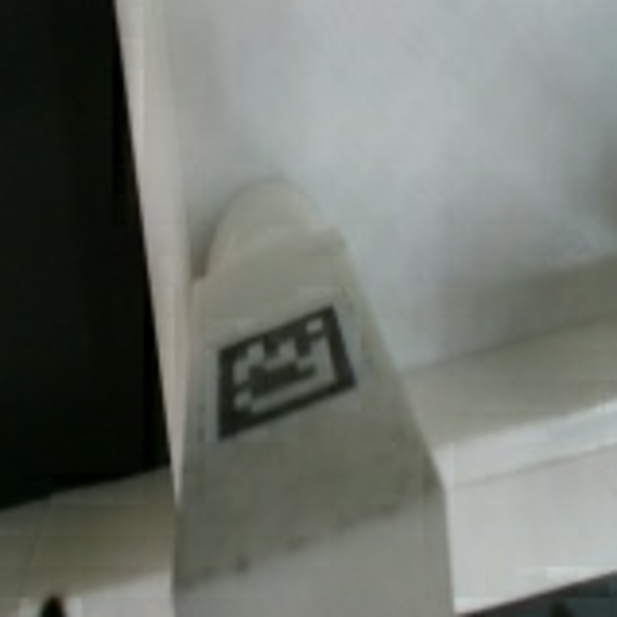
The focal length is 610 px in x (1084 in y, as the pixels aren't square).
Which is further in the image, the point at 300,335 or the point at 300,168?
the point at 300,168

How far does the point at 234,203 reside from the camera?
0.491 ft

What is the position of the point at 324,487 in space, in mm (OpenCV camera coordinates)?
(2, 13, 76)

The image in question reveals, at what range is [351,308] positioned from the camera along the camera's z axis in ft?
0.348

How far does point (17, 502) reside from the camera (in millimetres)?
160

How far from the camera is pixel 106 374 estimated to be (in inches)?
6.19

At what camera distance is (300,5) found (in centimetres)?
14.5

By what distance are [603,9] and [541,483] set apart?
0.067m

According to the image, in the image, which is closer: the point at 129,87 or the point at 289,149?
the point at 129,87

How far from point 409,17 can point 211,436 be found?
0.088 m

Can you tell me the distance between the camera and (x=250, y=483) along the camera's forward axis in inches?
3.14

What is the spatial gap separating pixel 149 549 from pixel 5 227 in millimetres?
56

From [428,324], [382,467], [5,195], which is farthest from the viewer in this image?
[428,324]

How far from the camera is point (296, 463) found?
8.1 centimetres

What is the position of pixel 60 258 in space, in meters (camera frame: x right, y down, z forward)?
(-0.062, -0.007, 0.150)

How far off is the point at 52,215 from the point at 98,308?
1.7 centimetres

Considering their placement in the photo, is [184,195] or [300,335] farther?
[184,195]

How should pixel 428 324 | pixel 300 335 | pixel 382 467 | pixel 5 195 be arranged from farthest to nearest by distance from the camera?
pixel 428 324 → pixel 5 195 → pixel 300 335 → pixel 382 467

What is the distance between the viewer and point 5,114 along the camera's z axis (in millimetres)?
142

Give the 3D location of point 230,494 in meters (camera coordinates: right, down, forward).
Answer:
(-0.010, 0.014, 0.079)

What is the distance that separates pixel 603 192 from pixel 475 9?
0.149ft

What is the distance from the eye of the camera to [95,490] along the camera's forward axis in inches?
6.35

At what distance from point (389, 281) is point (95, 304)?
0.076 m
